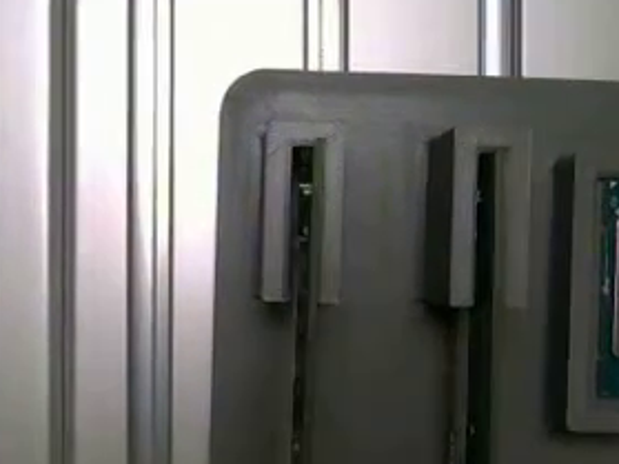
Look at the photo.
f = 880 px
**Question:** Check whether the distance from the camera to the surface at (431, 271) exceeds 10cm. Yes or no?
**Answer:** Yes

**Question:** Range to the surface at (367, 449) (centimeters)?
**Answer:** 19.0cm

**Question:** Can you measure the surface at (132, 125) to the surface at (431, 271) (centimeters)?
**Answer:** 7.4cm

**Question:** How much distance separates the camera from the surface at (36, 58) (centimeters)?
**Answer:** 19.5cm

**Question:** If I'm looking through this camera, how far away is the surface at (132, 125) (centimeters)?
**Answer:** 19.7cm

